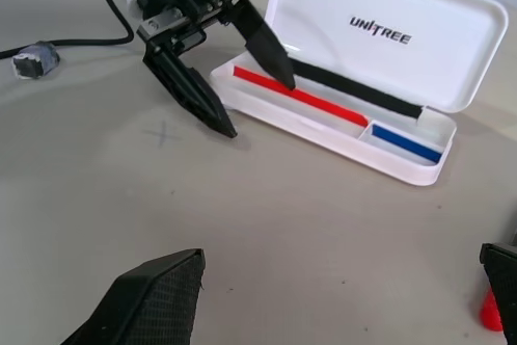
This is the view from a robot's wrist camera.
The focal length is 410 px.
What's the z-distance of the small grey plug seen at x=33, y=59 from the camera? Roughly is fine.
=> Approximately 30 cm.
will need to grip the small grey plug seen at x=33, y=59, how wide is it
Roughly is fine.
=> My estimate is 3 cm.
